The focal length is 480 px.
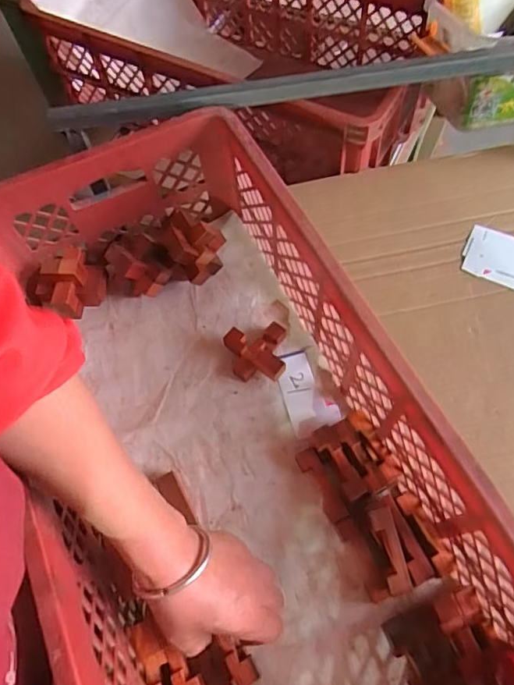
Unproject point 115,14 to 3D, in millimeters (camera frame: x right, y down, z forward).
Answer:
(-265, -614, 901)

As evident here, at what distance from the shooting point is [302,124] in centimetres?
67.0

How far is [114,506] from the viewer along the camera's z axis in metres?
0.352

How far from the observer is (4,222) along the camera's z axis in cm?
54.4

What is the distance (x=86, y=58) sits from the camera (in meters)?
0.809

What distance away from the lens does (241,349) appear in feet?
1.872

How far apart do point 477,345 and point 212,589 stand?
42.0cm

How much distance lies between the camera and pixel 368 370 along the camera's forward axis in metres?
0.444

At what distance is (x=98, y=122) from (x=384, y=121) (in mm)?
370

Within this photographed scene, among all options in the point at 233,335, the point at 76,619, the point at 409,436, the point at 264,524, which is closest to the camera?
the point at 76,619

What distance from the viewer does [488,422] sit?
549mm

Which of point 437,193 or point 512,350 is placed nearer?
point 512,350

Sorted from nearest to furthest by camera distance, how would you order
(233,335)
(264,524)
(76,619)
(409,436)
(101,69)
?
(76,619), (409,436), (264,524), (233,335), (101,69)

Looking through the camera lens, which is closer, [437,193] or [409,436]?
[409,436]

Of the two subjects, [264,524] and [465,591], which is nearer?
[465,591]

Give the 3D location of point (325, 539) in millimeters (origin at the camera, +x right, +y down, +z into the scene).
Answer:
(71, 204, 494)

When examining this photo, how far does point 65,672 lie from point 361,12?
0.979 m

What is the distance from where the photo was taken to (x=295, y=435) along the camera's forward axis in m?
0.544

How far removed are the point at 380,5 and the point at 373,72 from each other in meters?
0.366

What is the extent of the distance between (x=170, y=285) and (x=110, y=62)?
0.426 m

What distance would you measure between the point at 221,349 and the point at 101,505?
0.273m

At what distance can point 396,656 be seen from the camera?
17.48 inches

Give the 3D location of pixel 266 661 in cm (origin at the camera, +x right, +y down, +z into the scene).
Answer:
(0.9, 30.3, 45.5)
